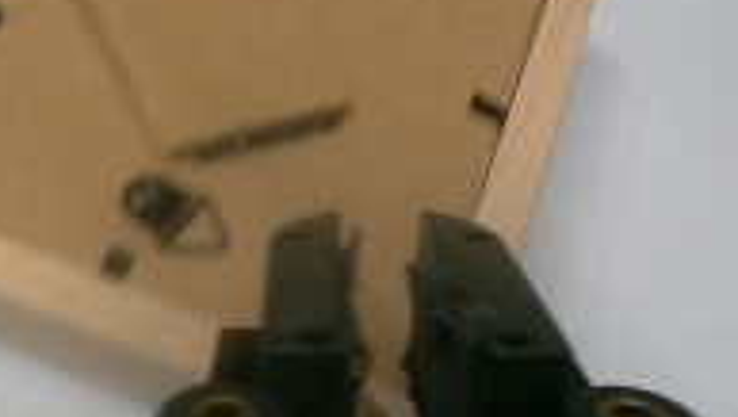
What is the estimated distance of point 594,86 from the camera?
202mm

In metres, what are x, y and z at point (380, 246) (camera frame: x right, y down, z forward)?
(0.001, 0.006, 0.119)

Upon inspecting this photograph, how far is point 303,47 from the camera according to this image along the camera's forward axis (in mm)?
145

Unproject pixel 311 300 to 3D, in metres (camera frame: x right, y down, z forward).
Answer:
(-0.006, 0.009, 0.085)

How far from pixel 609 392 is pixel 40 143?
9.0 centimetres

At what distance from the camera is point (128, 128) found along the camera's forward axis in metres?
0.128

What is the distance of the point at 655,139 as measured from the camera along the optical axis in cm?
19.5

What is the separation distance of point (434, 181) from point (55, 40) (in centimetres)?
6.9

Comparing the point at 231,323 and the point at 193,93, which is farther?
the point at 193,93

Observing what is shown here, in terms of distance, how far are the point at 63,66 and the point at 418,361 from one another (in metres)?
0.082

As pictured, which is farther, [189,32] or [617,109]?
[617,109]

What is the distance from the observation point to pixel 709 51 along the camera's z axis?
0.699ft

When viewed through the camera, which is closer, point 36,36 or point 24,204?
point 24,204

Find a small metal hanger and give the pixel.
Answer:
(181, 216)

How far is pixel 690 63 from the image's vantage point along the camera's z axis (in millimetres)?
210

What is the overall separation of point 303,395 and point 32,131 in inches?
2.85

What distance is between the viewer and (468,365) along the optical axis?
76 millimetres

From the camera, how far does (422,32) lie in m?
0.164
